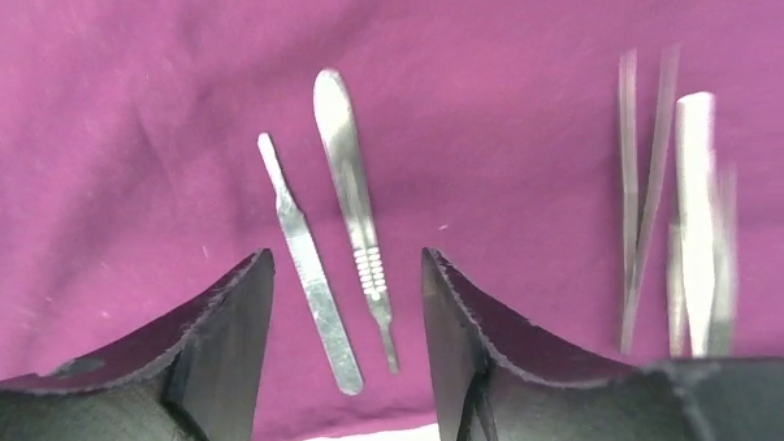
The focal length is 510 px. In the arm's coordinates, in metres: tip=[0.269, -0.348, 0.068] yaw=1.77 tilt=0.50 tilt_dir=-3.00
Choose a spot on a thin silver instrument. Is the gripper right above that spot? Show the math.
Thin silver instrument: pixel (297, 233)
Where the gripper would land: (349, 194)
Error right in the image ≈ -0.021 m
Error up in the image ≈ -0.016 m
Image right, in the arm's axes = (cos(yaw), sin(yaw)) = (cos(1.77), sin(1.77)) = (-0.198, 0.980)
Image up, in the arm's axes = (-sin(yaw), cos(yaw)) = (-0.980, -0.198)
Move = error right × image right + error up × image up = -0.021 × (-0.198, 0.980) + (-0.016) × (-0.980, -0.198) = (0.020, -0.017) m
Goal = tip + move = (0.269, -0.348) + (0.020, -0.017) = (0.289, -0.365) m
Distance to move = √(0.020² + (-0.017)²) = 0.026 m
Lined up (within 0.02 m)? 0.026 ≥ 0.02, so no
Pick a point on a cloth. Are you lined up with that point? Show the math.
Cloth: pixel (152, 9)
Where the gripper would land: (349, 194)
Error right in the image ≈ -0.064 m
Error up in the image ≈ 0.068 m
Image right, in the arm's axes = (cos(yaw), sin(yaw)) = (cos(1.77), sin(1.77)) = (-0.198, 0.980)
Image up, in the arm's axes = (-sin(yaw), cos(yaw)) = (-0.980, -0.198)
Move = error right × image right + error up × image up = -0.064 × (-0.198, 0.980) + 0.068 × (-0.980, -0.198) = (-0.054, -0.076) m
Goal = tip + move = (0.269, -0.348) + (-0.054, -0.076) = (0.215, -0.424) m
Distance to move = √((-0.054)² + (-0.076)²) = 0.093 m
Lined up (within 0.02 m)? 0.093 ≥ 0.02, so no
